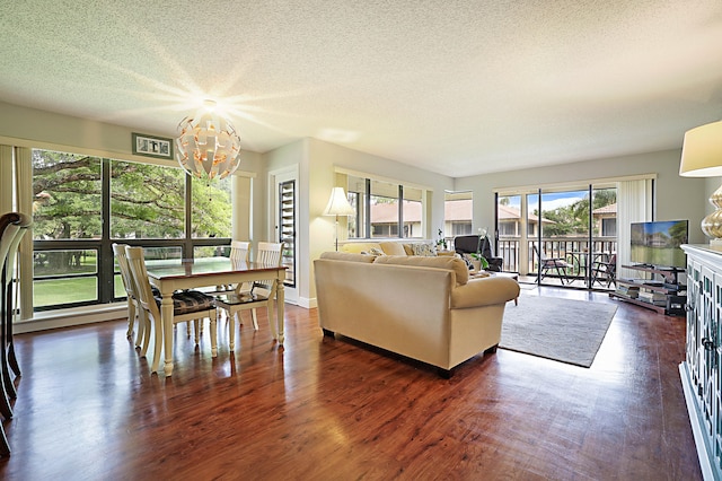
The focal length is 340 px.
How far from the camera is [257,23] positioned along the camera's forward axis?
2160 millimetres

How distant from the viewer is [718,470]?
1.27 metres

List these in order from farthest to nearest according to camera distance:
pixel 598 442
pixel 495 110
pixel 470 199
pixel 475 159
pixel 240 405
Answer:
pixel 470 199 > pixel 475 159 > pixel 495 110 > pixel 240 405 > pixel 598 442

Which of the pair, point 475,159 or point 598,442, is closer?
point 598,442

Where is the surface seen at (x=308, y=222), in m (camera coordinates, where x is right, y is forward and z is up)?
(-0.74, 4.75, 0.25)

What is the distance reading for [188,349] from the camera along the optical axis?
119 inches

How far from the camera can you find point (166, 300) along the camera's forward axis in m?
2.48

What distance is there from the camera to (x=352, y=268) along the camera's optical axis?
301cm

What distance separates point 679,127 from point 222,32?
17.3ft

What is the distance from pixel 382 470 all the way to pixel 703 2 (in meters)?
3.07

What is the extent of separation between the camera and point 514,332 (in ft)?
11.5

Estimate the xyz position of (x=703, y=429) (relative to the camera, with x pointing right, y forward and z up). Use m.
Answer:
(1.57, 1.55, -0.87)

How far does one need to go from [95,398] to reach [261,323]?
1.87 m

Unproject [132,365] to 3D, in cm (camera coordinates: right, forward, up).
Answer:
(-179, 264, -98)

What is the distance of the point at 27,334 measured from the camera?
3.51m

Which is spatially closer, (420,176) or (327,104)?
(327,104)

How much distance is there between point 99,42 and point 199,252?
3.12 metres

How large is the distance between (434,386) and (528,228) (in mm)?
5963

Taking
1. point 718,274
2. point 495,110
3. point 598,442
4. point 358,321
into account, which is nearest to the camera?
point 718,274

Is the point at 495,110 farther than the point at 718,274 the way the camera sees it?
Yes

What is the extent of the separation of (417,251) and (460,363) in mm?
3394

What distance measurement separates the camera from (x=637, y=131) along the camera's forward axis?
442 cm

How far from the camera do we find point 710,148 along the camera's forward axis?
1712 millimetres
